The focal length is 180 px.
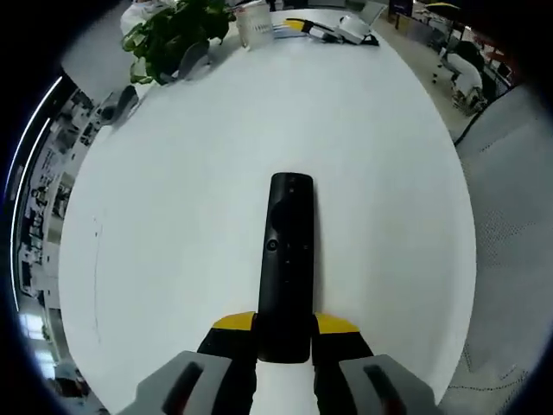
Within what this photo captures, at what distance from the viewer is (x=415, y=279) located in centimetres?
12.9

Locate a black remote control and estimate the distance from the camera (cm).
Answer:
[287, 264], 11.6 cm

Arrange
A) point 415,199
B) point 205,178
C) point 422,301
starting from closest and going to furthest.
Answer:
point 422,301 < point 415,199 < point 205,178

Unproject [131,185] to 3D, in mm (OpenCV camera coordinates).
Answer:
(-250, -55, 216)

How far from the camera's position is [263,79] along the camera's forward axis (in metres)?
0.235

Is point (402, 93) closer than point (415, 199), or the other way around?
point (415, 199)

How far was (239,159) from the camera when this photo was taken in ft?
0.622

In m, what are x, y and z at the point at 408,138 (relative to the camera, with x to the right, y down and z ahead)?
(0.150, -0.097, 0.169)

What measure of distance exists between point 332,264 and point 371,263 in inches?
1.40

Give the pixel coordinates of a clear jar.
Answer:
(254, 24)

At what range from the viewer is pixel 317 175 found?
6.72 inches

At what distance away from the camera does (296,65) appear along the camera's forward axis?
0.787 ft

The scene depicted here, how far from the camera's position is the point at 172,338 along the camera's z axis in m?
0.144

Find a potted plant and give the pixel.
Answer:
[177,30]

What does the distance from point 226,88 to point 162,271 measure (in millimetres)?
296

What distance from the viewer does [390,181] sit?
158mm

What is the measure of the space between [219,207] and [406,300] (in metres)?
0.203

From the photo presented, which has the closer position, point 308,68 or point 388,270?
point 388,270

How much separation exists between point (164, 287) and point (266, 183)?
162 mm

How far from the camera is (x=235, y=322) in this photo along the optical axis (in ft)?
0.285
